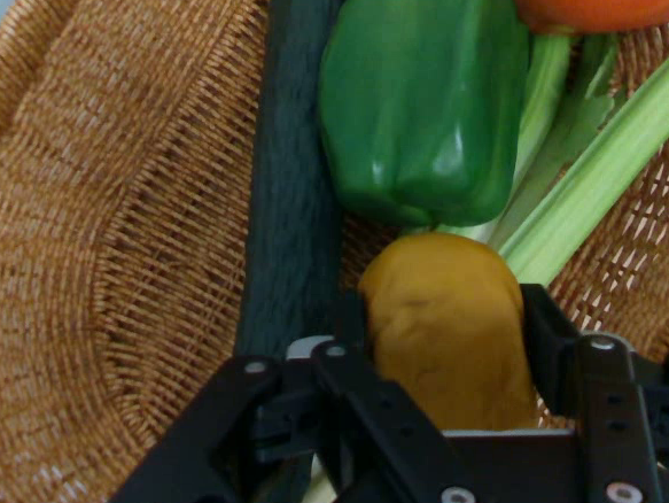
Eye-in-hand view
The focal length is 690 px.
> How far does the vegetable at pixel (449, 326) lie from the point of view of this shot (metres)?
roughly 0.175 m
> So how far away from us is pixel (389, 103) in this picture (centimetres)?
roughly 22.4 cm
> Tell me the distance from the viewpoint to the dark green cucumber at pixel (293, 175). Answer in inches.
roughly 9.5 in
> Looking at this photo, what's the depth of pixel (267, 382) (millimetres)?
roughly 136 mm
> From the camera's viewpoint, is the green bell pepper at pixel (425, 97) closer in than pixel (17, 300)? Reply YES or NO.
YES
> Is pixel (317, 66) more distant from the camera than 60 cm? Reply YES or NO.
NO
